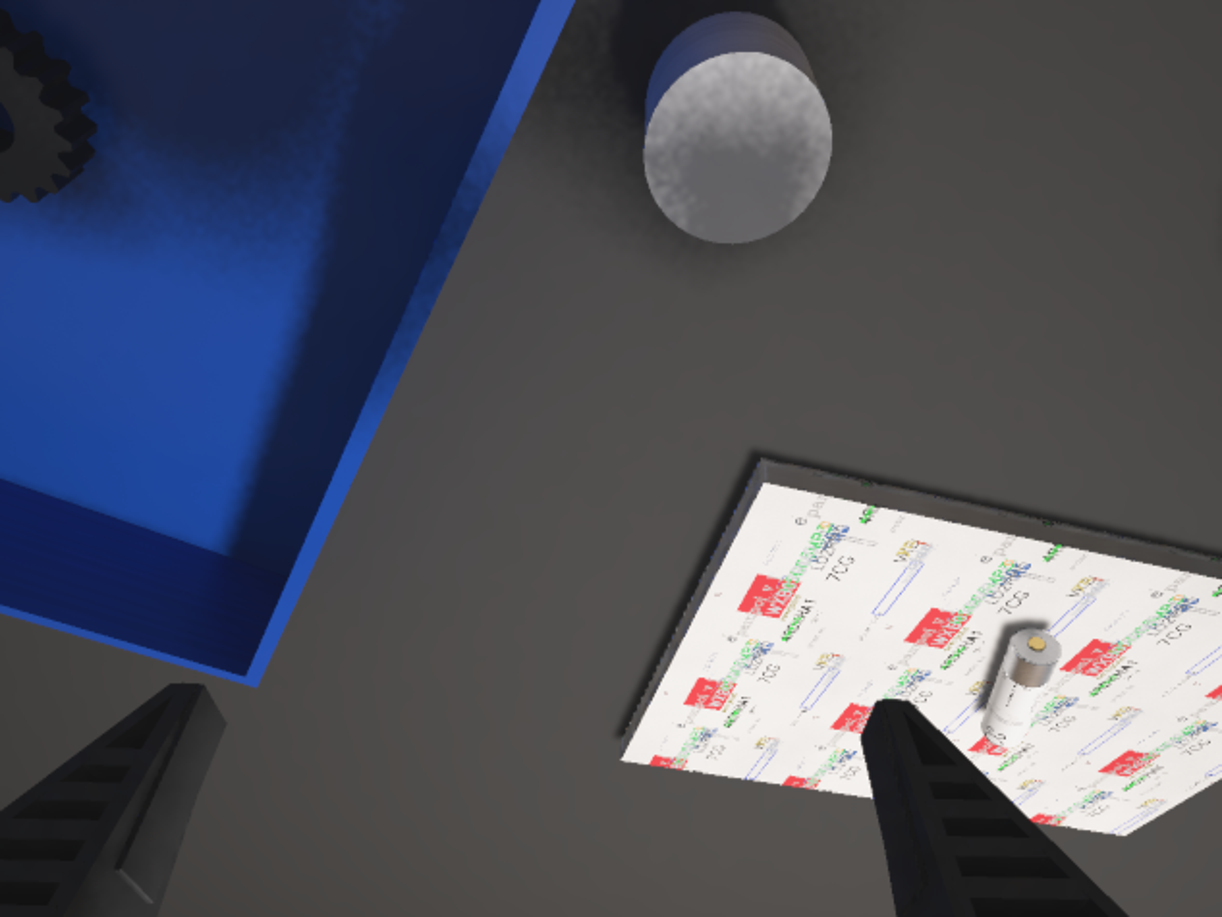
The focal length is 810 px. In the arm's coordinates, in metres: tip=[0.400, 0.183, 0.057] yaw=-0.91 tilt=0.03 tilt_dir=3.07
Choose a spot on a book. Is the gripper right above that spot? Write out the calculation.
Book: pixel (939, 630)
Where the gripper would land: (584, 368)
Gap right in the picture ≈ 0.111 m
Gap up in the picture ≈ -0.086 m
Picture right, in the arm's axes = (cos(yaw), sin(yaw)) = (cos(-0.91), sin(-0.91)) = (0.614, -0.790)
Picture up, in the arm's axes = (-sin(yaw), cos(yaw)) = (0.790, 0.614)
Move = gap right × picture right + gap up × picture up = 0.111 × (0.614, -0.790) + (-0.086) × (0.790, 0.614) = (0.000, -0.140) m
Goal = tip + move = (0.400, 0.183) + (0.000, -0.140) = (0.400, 0.043) m
Length of the move = √(0.000² + (-0.140)²) = 0.140 m
Lined up (within 0.02 m)? 0.140 ≥ 0.02, so no
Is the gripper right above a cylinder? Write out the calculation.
Cylinder: pixel (734, 130)
Where the gripper would land: (584, 368)
Gap right in the picture ≈ 0.027 m
Gap up in the picture ≈ 0.065 m
Picture right, in the arm's axes = (cos(yaw), sin(yaw)) = (cos(-0.91), sin(-0.91)) = (0.614, -0.790)
Picture up, in the arm's axes = (-sin(yaw), cos(yaw)) = (0.790, 0.614)
Move = gap right × picture right + gap up × picture up = 0.027 × (0.614, -0.790) + 0.065 × (0.790, 0.614) = (0.068, 0.019) m
Goal = tip + move = (0.400, 0.183) + (0.068, 0.019) = (0.468, 0.202) m
Length of the move = √(0.068² + 0.019²) = 0.071 m
Lined up (within 0.02 m)? 0.071 ≥ 0.02, so no
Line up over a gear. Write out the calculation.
Gear: pixel (26, 95)
Where the gripper would land: (584, 368)
Gap right in the picture ≈ -0.098 m
Gap up in the picture ≈ 0.063 m
Picture right, in the arm's axes = (cos(yaw), sin(yaw)) = (cos(-0.91), sin(-0.91)) = (0.614, -0.790)
Picture up, in the arm's axes = (-sin(yaw), cos(yaw)) = (0.790, 0.614)
Move = gap right × picture right + gap up × picture up = -0.098 × (0.614, -0.790) + 0.063 × (0.790, 0.614) = (-0.010, 0.116) m
Goal = tip + move = (0.400, 0.183) + (-0.010, 0.116) = (0.390, 0.299) m
Length of the move = √((-0.010)² + 0.116²) = 0.116 m
Lined up before moving (within 0.02 m)? 0.116 ≥ 0.02, so no
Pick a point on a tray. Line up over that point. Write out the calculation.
Tray: pixel (205, 304)
Where the gripper would land: (584, 368)
Gap right in the picture ≈ -0.087 m
Gap up in the picture ≈ 0.016 m
Picture right, in the arm's axes = (cos(yaw), sin(yaw)) = (cos(-0.91), sin(-0.91)) = (0.614, -0.790)
Picture up, in the arm's axes = (-sin(yaw), cos(yaw)) = (0.790, 0.614)
Move = gap right × picture right + gap up × picture up = -0.087 × (0.614, -0.790) + 0.016 × (0.790, 0.614) = (-0.041, 0.079) m
Goal = tip + move = (0.400, 0.183) + (-0.041, 0.079) = (0.359, 0.262) m
Length of the move = √((-0.041)² + 0.079²) = 0.089 m
Lined up before moving (within 0.02 m)? 0.089 ≥ 0.02, so no
